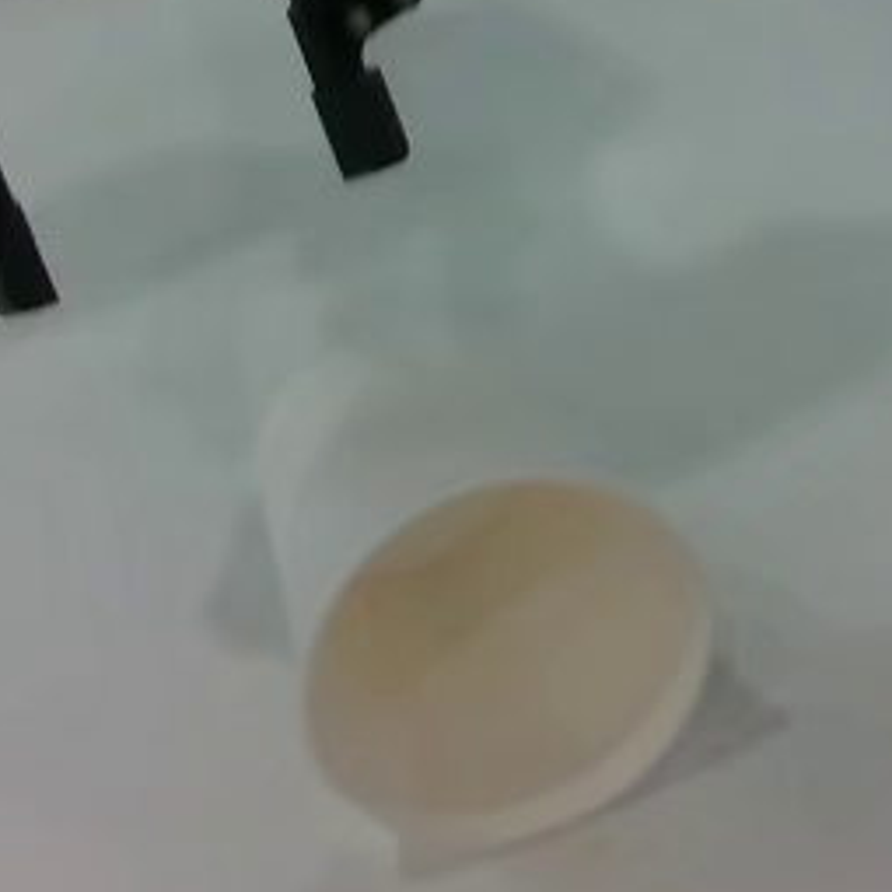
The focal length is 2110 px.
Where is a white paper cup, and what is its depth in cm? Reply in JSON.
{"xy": [494, 613], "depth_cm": 42.3}
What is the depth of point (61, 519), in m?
0.47
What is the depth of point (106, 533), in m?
0.47
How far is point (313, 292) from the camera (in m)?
0.53
